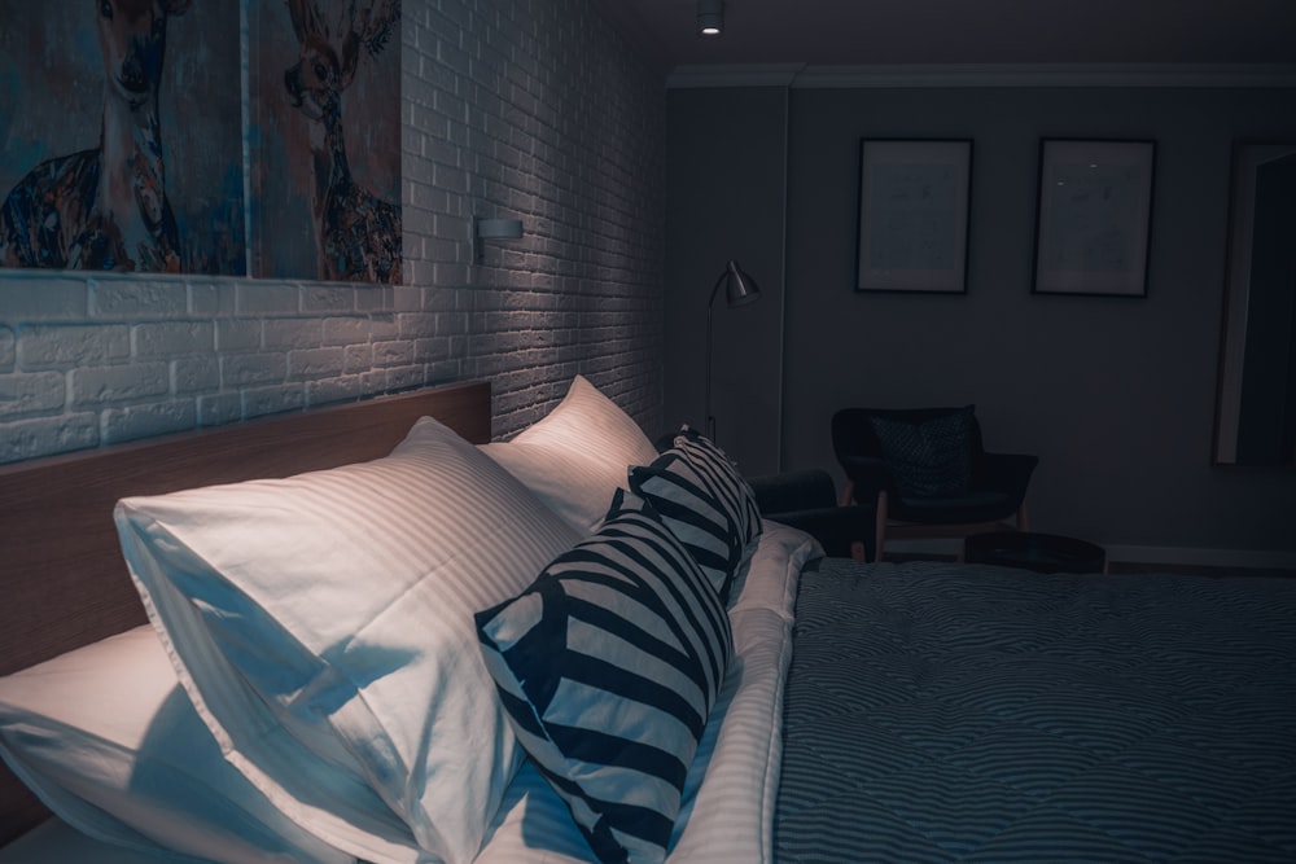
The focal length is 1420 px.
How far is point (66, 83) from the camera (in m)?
2.817
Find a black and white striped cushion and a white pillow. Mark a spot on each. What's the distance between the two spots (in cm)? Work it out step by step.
Black and white striped cushion: pixel (703, 504), depth ≈ 355.3 cm
White pillow: pixel (577, 455), depth ≈ 375.5 cm
Gap across the image ≈ 34.5 cm
Depth gap = 375.5 − 355.3 = 20.2 cm
Total distance = √(gap across the image² + depth gap²) = √(34.5² + 20.2²) = 40.0 cm
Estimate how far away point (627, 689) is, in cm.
275.1
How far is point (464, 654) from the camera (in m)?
2.748
